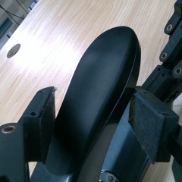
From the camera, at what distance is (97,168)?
0.289 ft

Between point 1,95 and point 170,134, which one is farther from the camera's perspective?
point 1,95

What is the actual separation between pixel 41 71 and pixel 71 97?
0.779 ft

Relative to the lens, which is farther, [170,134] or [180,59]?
[180,59]

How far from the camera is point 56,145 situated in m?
0.09

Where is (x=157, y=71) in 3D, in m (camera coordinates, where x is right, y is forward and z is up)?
(0.053, 0.137, 0.016)

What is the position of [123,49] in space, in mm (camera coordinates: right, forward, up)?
(17, 88, 22)

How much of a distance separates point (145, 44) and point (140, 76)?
5.3 cm

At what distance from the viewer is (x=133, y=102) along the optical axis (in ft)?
0.31

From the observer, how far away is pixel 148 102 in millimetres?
83

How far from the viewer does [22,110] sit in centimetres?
27.6

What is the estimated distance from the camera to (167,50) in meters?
0.14

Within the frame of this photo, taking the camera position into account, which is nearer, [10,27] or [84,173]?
[84,173]

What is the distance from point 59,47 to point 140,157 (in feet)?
0.83

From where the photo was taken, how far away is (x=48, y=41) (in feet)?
1.18

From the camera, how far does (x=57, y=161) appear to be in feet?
0.28

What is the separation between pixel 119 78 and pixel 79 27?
0.907 feet
